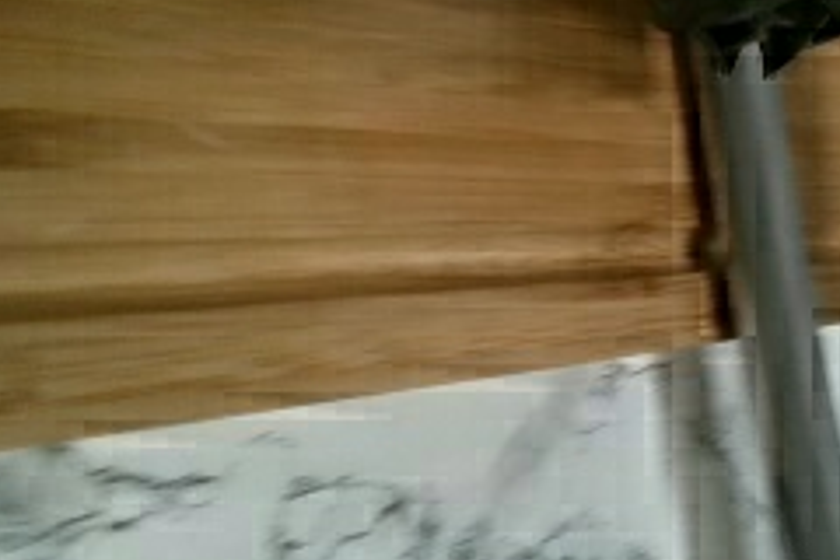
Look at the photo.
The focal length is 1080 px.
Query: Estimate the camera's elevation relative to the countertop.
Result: The camera is at 15.7 centimetres.
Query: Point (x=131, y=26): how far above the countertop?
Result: It's 1.7 centimetres up.
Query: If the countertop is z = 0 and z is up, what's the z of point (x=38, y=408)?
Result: Its height is 1.6 centimetres.
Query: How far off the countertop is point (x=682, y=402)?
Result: Its height is 0.0 centimetres.
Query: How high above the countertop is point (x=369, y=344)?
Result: It's 1.8 centimetres up.
